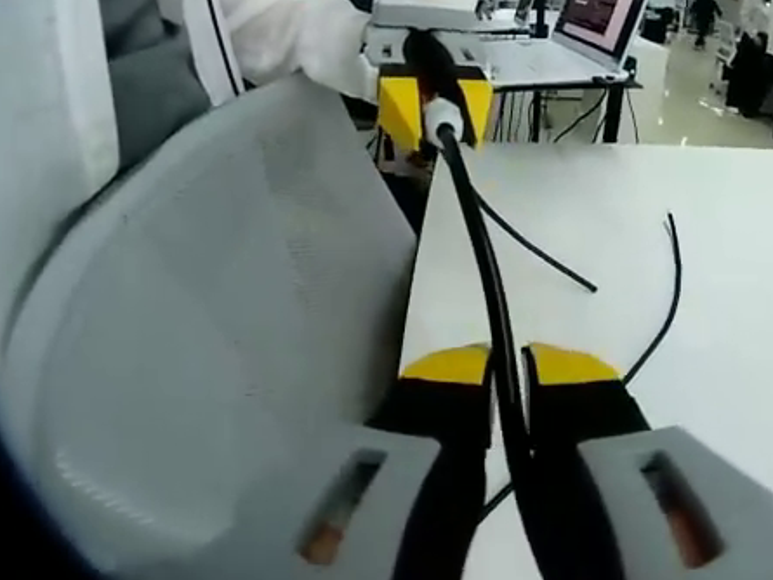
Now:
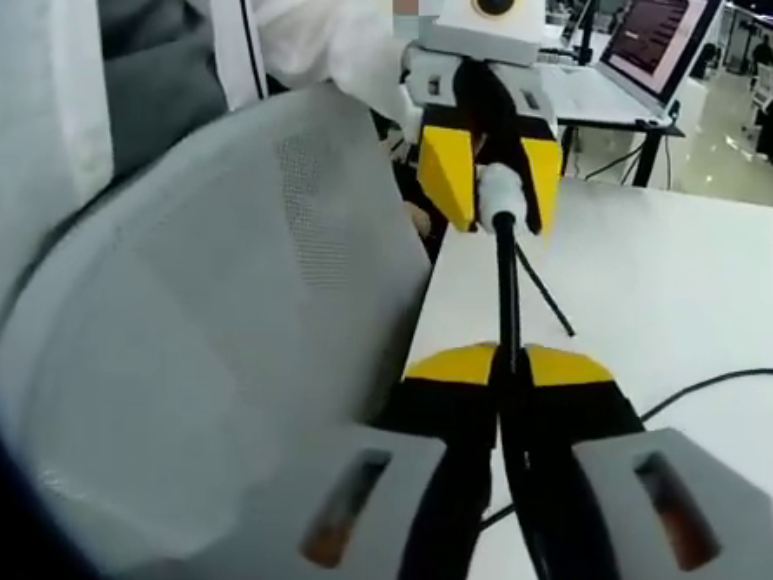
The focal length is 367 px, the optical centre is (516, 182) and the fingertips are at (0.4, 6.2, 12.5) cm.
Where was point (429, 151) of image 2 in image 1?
[385, 95]
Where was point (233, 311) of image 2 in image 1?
[234, 293]
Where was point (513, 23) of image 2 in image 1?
out of view
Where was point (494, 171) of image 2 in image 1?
[436, 103]
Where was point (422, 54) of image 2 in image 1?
[377, 30]
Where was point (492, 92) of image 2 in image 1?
[434, 51]
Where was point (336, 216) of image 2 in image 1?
[320, 196]
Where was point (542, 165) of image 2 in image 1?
[476, 98]
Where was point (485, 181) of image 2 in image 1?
[429, 111]
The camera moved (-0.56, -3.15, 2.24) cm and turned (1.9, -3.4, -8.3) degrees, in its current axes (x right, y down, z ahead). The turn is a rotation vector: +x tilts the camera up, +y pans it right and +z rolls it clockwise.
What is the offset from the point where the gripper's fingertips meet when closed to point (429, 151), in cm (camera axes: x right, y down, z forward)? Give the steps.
In image 1: (385, 95)
Lens distortion: too large to triangulate
Depth ≈ 15.0 cm
Right of the camera = (x − centre x) × depth / focal length = (429 − 516) × 15.0 / 367 = -3.6 cm
Down from the camera = (y − centre y) × depth / focal length = (151 − 182) × 15.0 / 367 = -1.3 cm
From the fingertips = (right, down, depth) − fingertips = (-3.6, -1.3, 15.0) − (0.4, 6.2, 12.5) = (-4.0, -7.5, 2.5) cm
Between the fingers? no
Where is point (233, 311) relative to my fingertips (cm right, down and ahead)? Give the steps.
In image 1: (234, 293)
Lens distortion: too large to triangulate
Depth ≈ 18.5 cm
Right of the camera ≈ -19.5 cm
Down from the camera ≈ 8.9 cm
From the fingertips = (right, down, depth) − fingertips = (-19.5, 8.9, 18.5) − (0.4, 6.2, 12.5) = (-19.9, 2.7, 6.0) cm
Between the fingers? no
